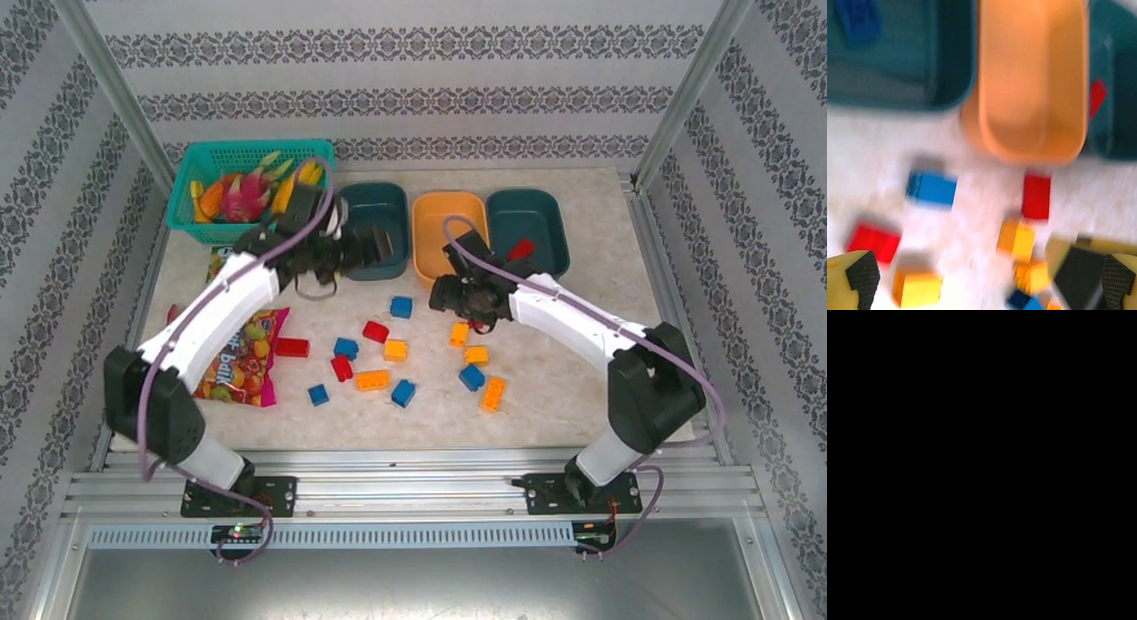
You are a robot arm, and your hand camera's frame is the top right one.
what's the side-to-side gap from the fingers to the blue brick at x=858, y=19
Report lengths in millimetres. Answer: Maybe 118 mm left.
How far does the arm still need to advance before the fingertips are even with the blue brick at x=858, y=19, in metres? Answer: The blue brick at x=858, y=19 is 0.203 m ahead.
